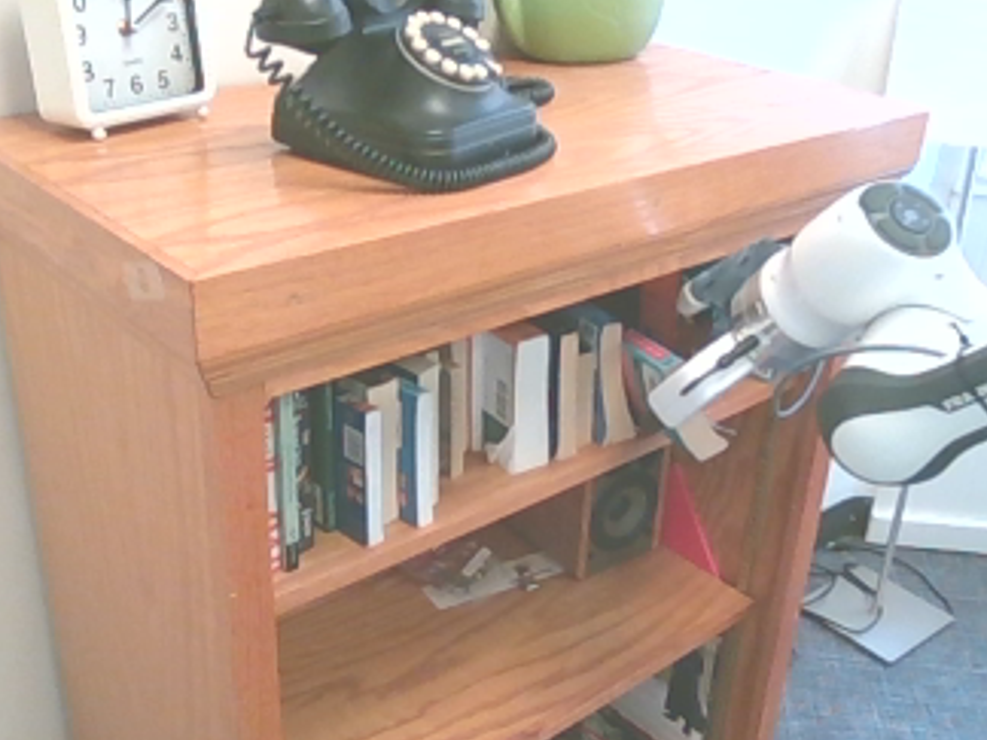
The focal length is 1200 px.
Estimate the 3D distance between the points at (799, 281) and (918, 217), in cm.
9.6
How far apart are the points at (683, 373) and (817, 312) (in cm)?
11.9
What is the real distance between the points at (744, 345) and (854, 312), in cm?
9.8
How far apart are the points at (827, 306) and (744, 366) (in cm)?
10.0
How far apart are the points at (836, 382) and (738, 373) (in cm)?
12.4
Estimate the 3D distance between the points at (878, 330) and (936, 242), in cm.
7.7
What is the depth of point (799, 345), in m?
0.94
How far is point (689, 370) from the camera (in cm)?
96.7
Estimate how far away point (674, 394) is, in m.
0.98
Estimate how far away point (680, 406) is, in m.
0.99
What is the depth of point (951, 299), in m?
0.86
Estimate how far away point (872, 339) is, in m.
0.88
